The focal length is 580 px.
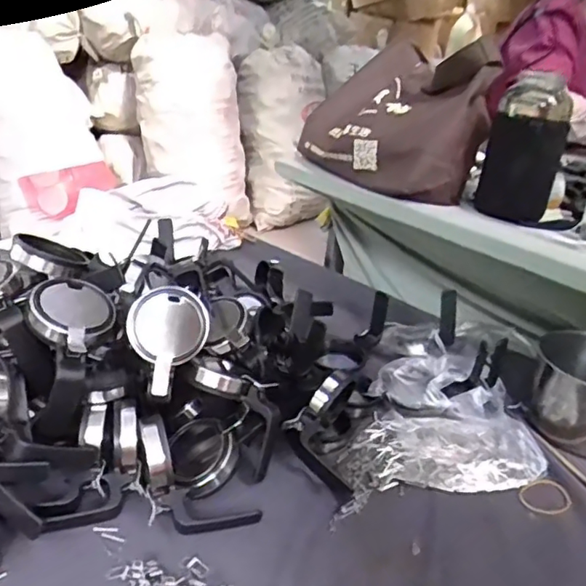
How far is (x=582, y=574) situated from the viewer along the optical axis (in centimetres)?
52.3

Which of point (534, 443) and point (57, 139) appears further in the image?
point (57, 139)

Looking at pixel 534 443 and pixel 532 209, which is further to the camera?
pixel 532 209

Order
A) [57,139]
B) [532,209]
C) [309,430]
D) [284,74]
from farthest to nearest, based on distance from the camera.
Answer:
[284,74] → [57,139] → [532,209] → [309,430]

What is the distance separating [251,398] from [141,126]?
2040 mm

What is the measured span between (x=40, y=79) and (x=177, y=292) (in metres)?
1.87

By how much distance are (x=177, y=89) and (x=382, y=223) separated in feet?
5.11

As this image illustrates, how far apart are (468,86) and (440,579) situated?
0.59 metres

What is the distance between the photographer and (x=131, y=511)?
0.50 m

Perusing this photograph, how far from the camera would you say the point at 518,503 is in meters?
0.55

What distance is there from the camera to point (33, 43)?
2.02 metres

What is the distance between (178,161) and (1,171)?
2.148ft

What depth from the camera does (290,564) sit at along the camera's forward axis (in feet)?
1.52

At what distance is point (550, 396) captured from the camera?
655mm

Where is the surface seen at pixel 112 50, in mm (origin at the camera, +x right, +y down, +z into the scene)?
(-715, -960, 2310)

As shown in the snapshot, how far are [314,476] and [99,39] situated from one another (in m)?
2.23

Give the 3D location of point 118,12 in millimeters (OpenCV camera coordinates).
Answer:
(-671, -1076, 2240)

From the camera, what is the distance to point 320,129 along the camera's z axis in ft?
2.92

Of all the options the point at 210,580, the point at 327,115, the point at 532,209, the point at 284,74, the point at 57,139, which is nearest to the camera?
the point at 210,580

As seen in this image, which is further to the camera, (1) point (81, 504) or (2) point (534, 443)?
(2) point (534, 443)

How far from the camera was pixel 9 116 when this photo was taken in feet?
6.33

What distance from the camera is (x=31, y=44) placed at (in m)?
2.00

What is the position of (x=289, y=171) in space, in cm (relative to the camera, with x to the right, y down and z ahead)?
(-0.7, -20.0, 96.0)
